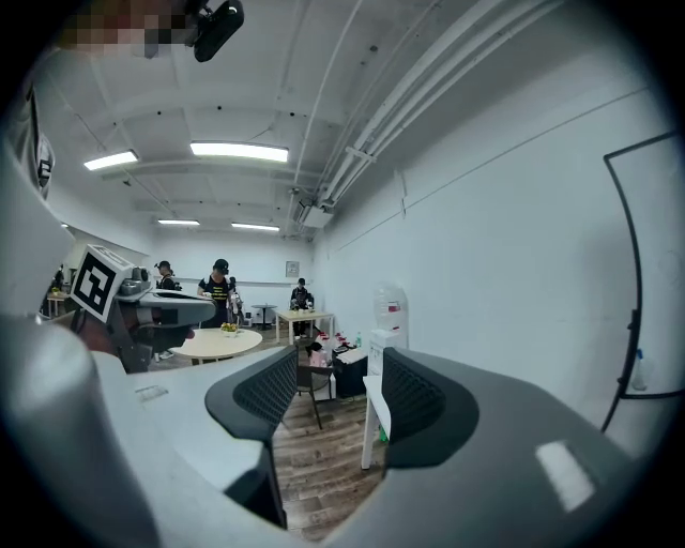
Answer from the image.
how far away is point x=313, y=158 from the camera in this shot
Report lengths in meters. Answer: 2.47 m
What distance is there between point x=239, y=229 and point x=349, y=252? Report lengths in meters. Answer: 3.68 m
1 m — is point x=306, y=171 closer than that to the camera? Yes or no? Answer: no
